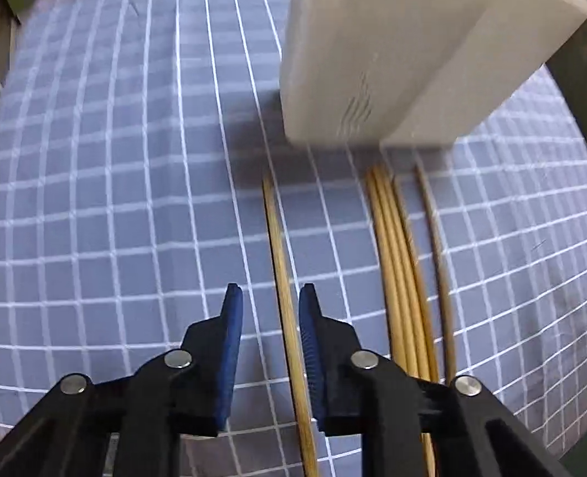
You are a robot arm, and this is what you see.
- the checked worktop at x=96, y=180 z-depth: 18.7 centimeters
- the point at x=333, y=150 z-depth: 21.8 centimeters
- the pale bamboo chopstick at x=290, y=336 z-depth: 18.4 centimeters
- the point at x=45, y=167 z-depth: 18.2 centimeters
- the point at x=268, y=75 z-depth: 22.6 centimeters
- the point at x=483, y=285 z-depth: 21.3 centimeters
